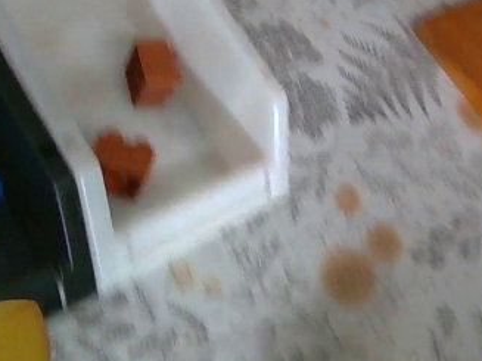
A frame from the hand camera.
Toward the black tray @ 21,202, the white tray @ 264,114 must move in the image in this vertical direction: down.
In this photo, the way the black tray @ 21,202 must go, left or right, to reach the white tray @ 264,114 is right.
